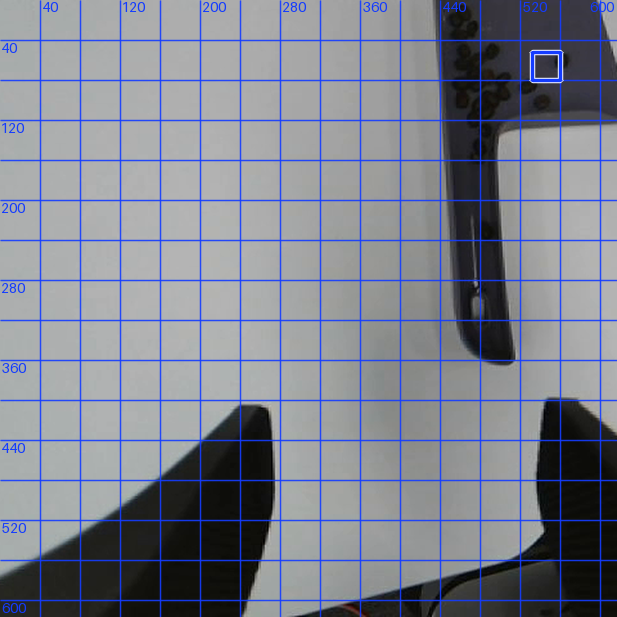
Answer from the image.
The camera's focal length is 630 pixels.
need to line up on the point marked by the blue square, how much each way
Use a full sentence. Depth aside, aligning with the point marked by the blue square needs a move of 9.2 cm right and 5.7 cm up.
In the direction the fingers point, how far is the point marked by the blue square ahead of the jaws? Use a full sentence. In the gripper's forward direction, the gap from the tips to the point marked by the blue square measures 30.5 cm.
